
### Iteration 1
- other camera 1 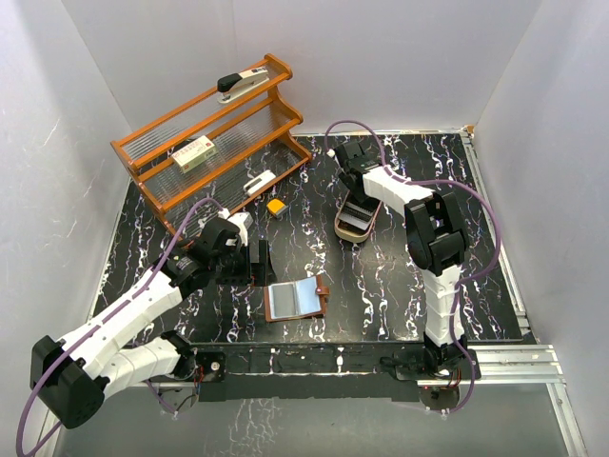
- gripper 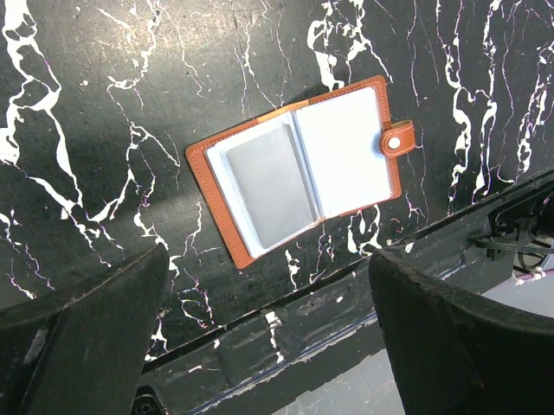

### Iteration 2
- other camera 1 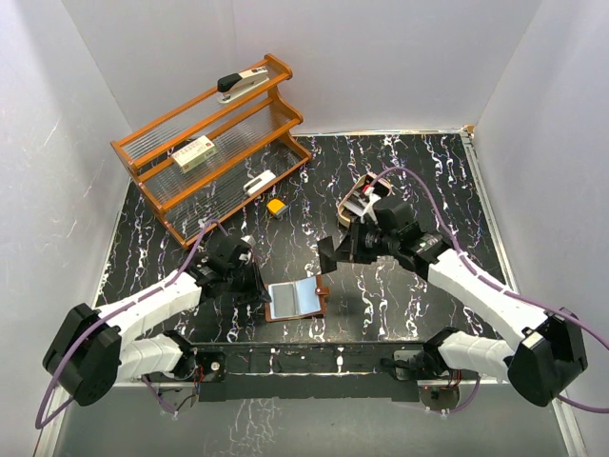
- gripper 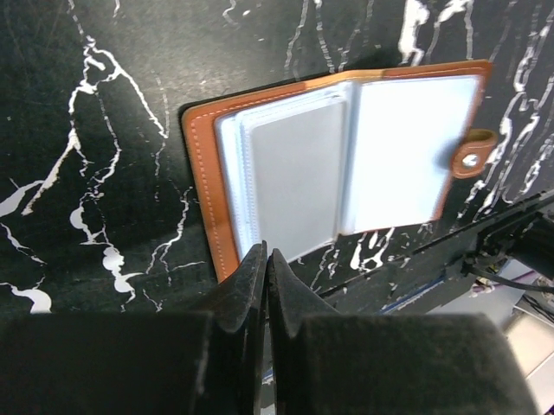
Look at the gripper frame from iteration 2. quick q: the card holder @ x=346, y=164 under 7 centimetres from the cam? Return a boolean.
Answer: False
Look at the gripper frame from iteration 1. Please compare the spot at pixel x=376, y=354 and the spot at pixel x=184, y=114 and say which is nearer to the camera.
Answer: The spot at pixel x=184, y=114
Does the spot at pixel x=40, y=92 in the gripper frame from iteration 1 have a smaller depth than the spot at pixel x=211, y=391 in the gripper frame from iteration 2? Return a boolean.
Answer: False
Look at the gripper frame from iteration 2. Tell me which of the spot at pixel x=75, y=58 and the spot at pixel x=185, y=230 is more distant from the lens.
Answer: The spot at pixel x=185, y=230
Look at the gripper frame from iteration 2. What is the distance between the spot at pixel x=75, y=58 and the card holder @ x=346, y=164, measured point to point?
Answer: About 12.9 centimetres
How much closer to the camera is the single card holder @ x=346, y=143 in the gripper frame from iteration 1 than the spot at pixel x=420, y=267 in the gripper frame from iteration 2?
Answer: 7.6 centimetres
